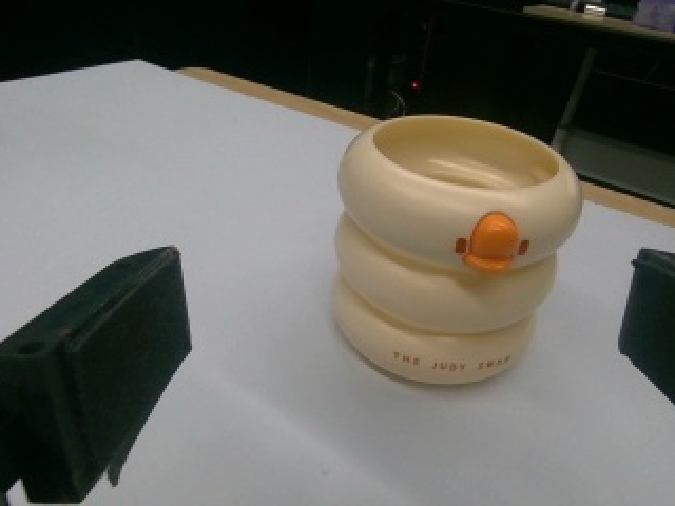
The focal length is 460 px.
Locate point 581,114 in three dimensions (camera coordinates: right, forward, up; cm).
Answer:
(80.2, 145.2, 45.5)

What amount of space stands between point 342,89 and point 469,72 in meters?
0.498

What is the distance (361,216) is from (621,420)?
0.151 metres

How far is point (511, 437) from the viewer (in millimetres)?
191

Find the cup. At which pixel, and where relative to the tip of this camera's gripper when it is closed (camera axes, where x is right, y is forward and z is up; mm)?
(448,254), offset (24, 50, 8)

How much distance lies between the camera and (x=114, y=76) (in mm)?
562

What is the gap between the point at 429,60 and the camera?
74.43 inches

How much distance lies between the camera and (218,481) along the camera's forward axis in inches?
6.78

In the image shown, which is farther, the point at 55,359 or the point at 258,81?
the point at 258,81

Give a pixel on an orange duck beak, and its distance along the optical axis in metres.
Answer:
(492, 241), 0.153 metres

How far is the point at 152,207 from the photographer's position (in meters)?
0.330

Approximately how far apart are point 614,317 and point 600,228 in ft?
0.363

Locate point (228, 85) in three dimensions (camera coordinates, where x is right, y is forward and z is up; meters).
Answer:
(-0.148, 0.639, 0.231)

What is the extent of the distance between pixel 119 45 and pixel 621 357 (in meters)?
1.465

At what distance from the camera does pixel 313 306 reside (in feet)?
0.831

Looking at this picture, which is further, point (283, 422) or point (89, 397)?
point (283, 422)

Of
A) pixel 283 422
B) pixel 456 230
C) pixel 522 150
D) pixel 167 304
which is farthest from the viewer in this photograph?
pixel 522 150

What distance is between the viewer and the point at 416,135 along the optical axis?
223 millimetres

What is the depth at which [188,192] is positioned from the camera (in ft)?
1.149
